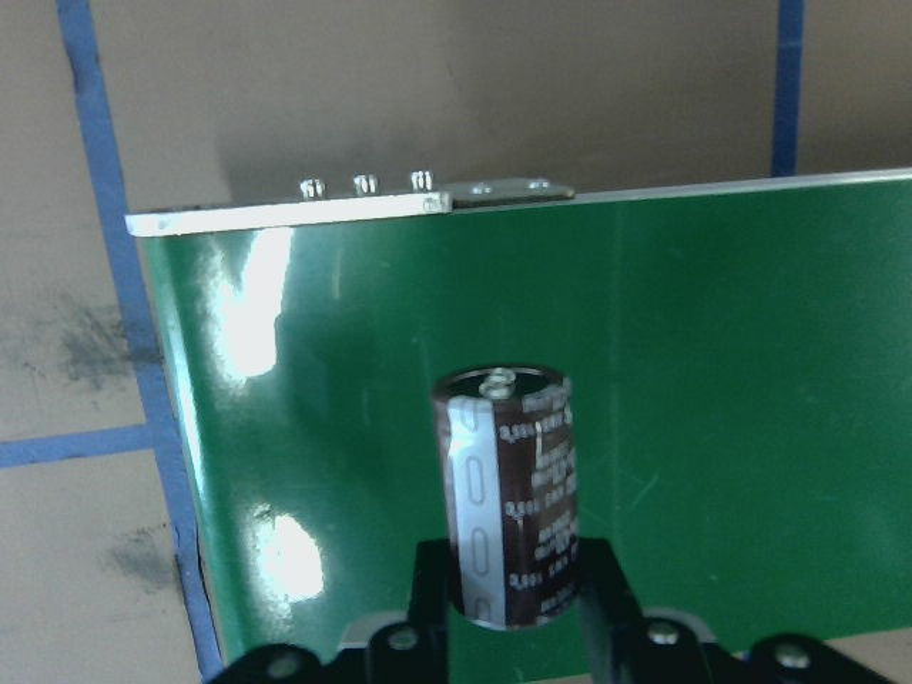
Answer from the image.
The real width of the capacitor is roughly 2.8 cm.
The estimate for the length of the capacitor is 5.7 cm.
